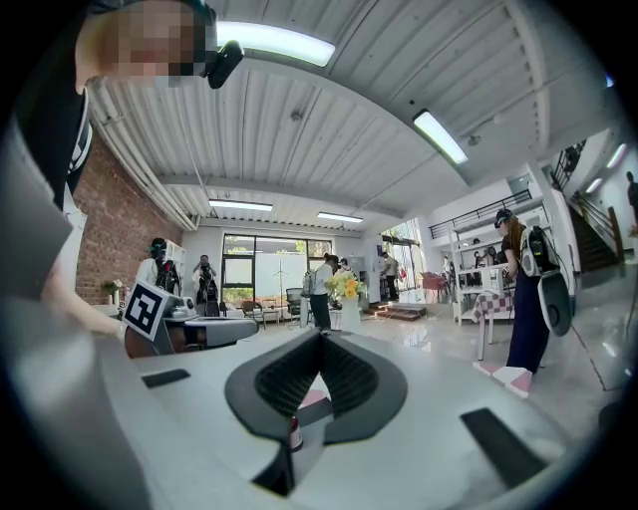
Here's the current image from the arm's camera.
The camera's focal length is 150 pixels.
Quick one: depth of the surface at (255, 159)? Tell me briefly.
2.03 metres, roughly.
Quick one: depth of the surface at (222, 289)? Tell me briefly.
3.78 metres, roughly.
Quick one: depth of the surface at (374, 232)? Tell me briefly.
4.83 metres, roughly.
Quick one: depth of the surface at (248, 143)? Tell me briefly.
1.72 metres, roughly.
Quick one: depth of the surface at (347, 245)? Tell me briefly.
5.03 metres, roughly.
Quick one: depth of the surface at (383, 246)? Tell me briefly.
5.36 metres, roughly.
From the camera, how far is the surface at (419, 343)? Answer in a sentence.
The surface at (419, 343) sits about 1.88 metres away.
